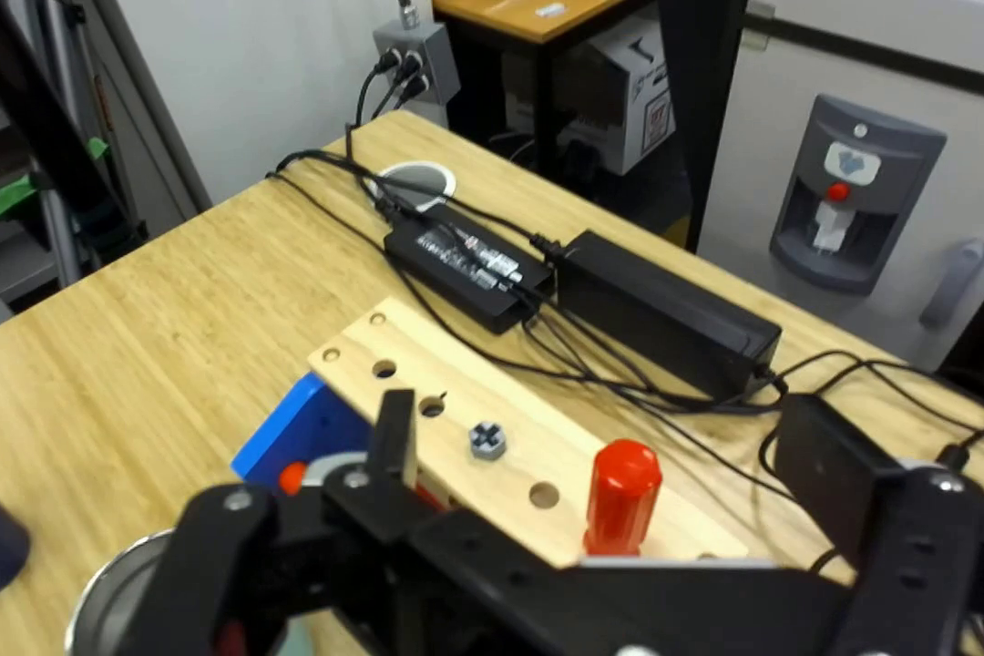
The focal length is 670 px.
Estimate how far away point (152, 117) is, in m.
1.066
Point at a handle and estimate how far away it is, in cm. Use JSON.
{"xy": [968, 258], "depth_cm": 55.8}
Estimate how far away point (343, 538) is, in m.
0.110
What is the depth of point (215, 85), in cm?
106.6
